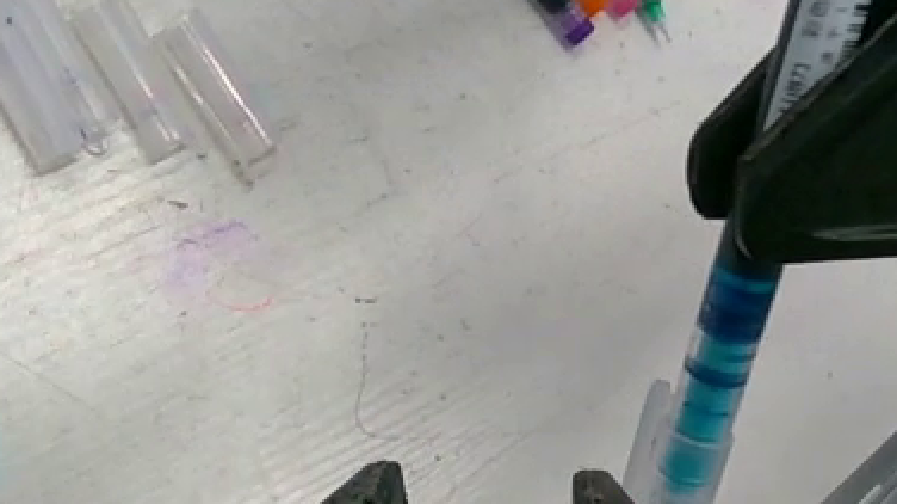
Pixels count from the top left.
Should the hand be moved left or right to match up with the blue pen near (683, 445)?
Right for the blue pen near (683, 445).
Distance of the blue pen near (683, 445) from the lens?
Close to 14.6 centimetres.
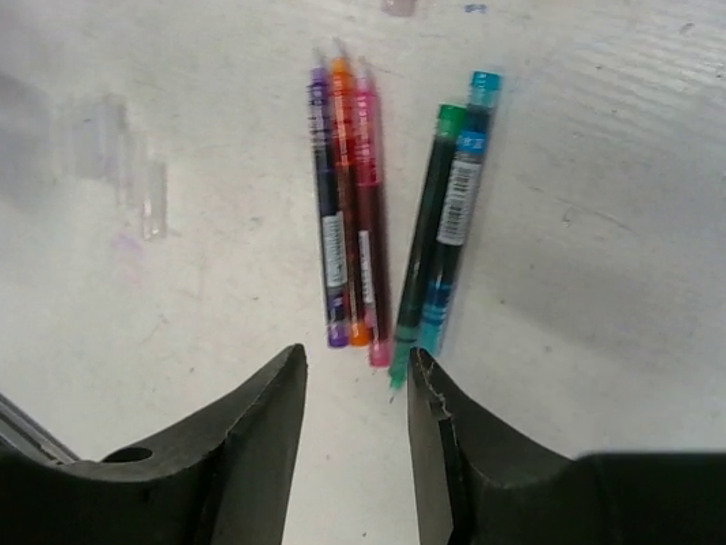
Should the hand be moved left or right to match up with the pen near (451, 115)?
Right for the pen near (451, 115).
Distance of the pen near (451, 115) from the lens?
Close to 18.4 centimetres.
